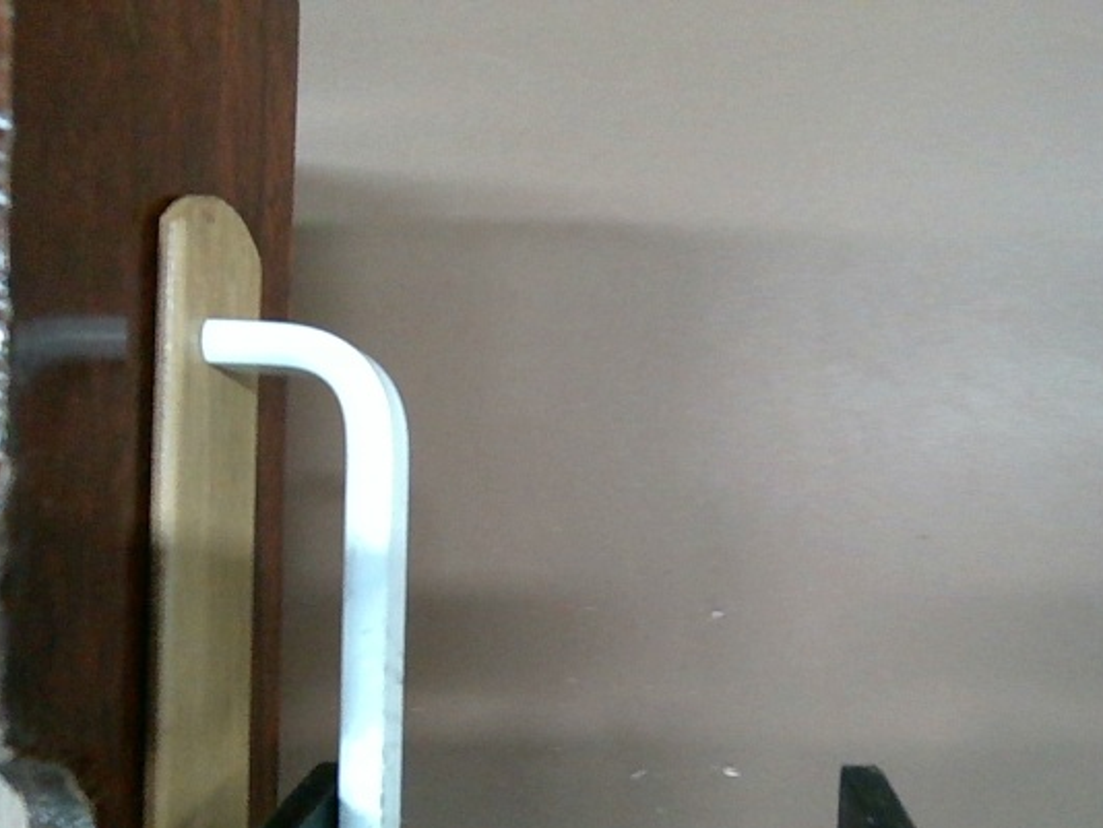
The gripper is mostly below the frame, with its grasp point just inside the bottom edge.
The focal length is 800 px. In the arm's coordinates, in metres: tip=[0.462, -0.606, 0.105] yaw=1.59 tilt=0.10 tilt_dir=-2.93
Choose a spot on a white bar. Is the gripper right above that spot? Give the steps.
White bar: at (259, 345)
Where the gripper would land: (631, 685)
Error right in the picture: about -0.054 m
Error up in the picture: about 0.090 m
Picture right, in the arm's axes = (cos(yaw), sin(yaw)) = (cos(1.59), sin(1.59)) = (-0.019, 1.000)
Picture up, in the arm's axes = (-sin(yaw), cos(yaw)) = (-1.000, -0.019)
Move = error right * picture right + error up * picture up = -0.054 * (-0.019, 1.000) + 0.090 * (-1.000, -0.019) = (-0.089, -0.056) m
Goal = tip + move = (0.462, -0.606) + (-0.089, -0.056) = (0.373, -0.662) m
Length of the move = sqrt((-0.089)^2 + (-0.056)^2) = 0.105 m
Lined up (within 0.02 m)? 0.105 >= 0.02, so no
